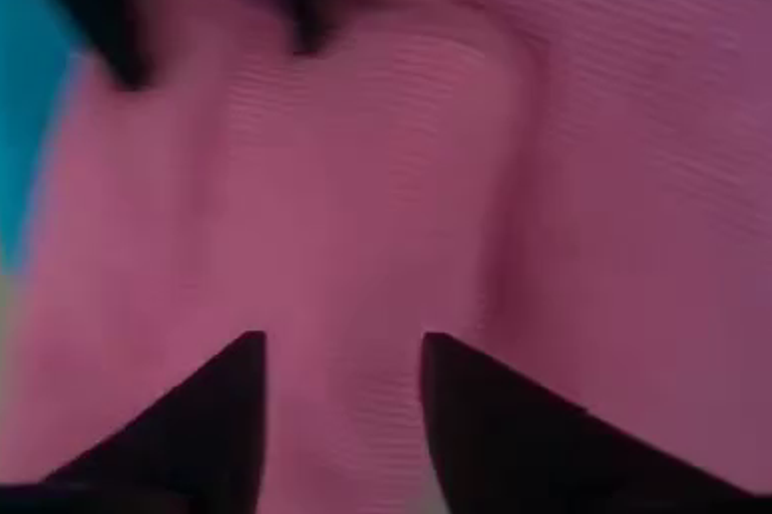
In the camera's picture, would you move the gripper up or down to point at the pink towel near x=655, y=230? up
Need the left-right offset of the pink towel near x=655, y=230 wrt the fingertips. right 5.7 centimeters
At what distance from the camera does the pink towel near x=655, y=230 appear? about 12.1 centimeters
